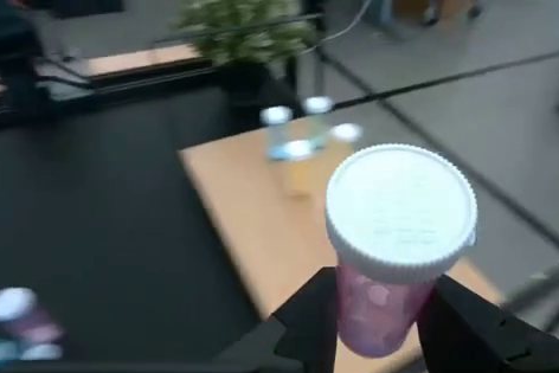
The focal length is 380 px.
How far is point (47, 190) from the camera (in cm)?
47.5
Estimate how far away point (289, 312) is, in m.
0.07
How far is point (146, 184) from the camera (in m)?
0.49
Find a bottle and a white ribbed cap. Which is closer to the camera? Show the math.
Bottle: pixel (317, 105), depth ≈ 47.8 cm
White ribbed cap: pixel (402, 203), depth ≈ 6.7 cm
Compare the depths: 6.7 < 47.8
Closer to the camera: white ribbed cap
